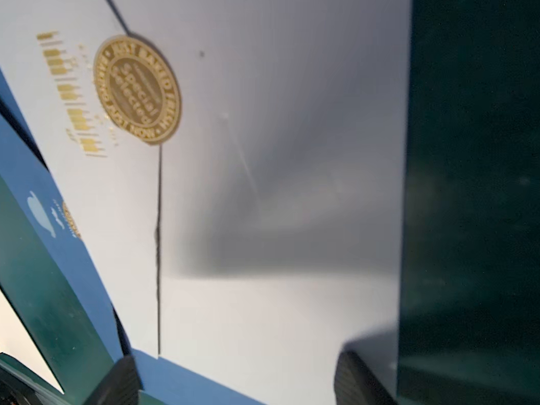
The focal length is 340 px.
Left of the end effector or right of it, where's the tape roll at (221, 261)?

No tape roll in view, so I can't say.

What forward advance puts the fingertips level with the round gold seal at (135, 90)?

About 26 millimeters.

